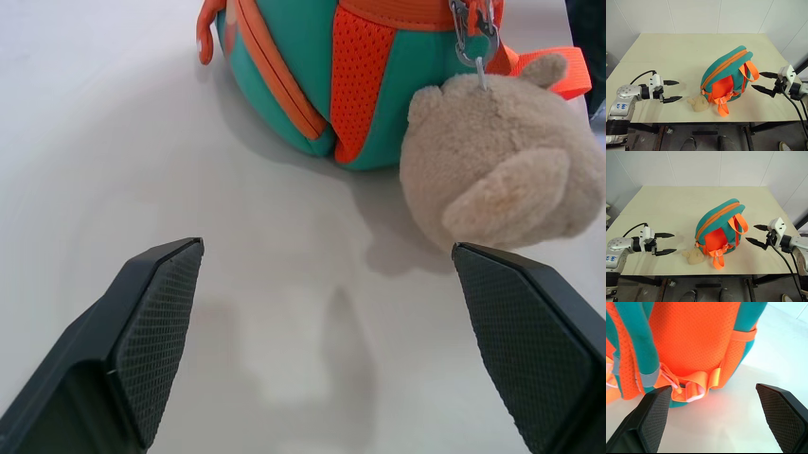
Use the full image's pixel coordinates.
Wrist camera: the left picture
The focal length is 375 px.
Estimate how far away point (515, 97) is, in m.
0.14
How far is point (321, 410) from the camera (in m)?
0.15
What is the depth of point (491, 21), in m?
0.13
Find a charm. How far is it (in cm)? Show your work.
Location: (494, 171)
Edge pixels: (484, 90), (521, 246)
Span in the image = sqrt((521 - 484)**2 + (246 - 90)**2) = 160 px
Real span ~ 6.1 cm
Distance from the camera = focal length * real span / span in the image = 375 * 6.1 / 160 = 14.3 cm
